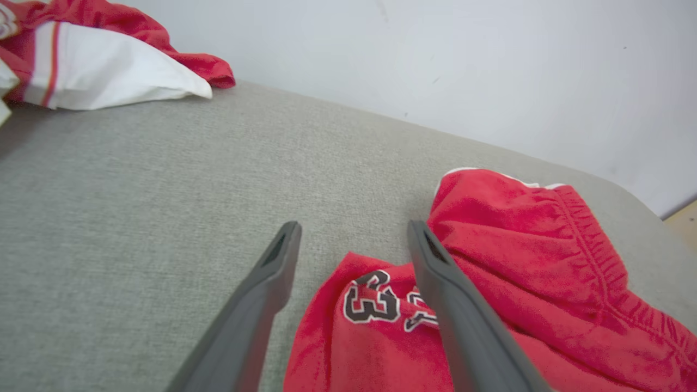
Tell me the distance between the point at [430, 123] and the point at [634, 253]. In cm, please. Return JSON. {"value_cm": 44.7}
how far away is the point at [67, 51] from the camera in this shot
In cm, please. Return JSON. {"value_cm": 17.6}
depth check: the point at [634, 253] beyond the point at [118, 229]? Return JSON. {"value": true}
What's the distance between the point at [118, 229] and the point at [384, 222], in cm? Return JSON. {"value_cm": 15.3}
